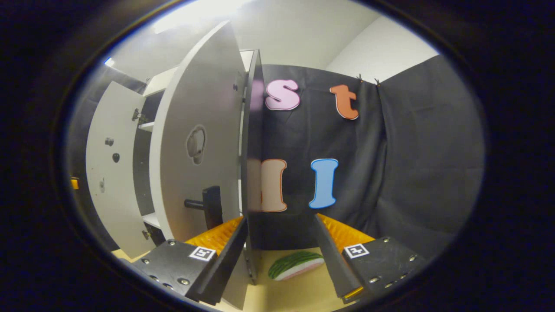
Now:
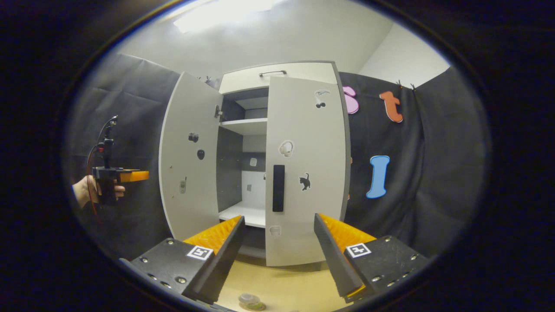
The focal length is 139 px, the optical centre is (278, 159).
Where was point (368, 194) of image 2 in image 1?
[312, 203]
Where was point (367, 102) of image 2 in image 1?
[312, 97]
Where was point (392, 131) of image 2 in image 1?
[343, 130]
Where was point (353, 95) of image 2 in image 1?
[294, 89]
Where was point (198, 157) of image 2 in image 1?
[114, 160]
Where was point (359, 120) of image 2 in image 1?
[298, 117]
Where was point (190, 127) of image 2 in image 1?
[107, 132]
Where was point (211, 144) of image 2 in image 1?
[128, 147]
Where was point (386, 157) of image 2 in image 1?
[334, 161]
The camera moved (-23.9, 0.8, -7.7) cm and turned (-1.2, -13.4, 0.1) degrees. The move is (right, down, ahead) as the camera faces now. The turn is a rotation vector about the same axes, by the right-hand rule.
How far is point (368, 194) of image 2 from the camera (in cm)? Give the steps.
Match in image 1: (312, 203)
Lens distortion: too large to triangulate
Depth ~ 73.6 cm
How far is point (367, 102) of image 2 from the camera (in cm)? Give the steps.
Match in image 1: (312, 97)
Lens distortion: too large to triangulate
Depth ~ 71.5 cm
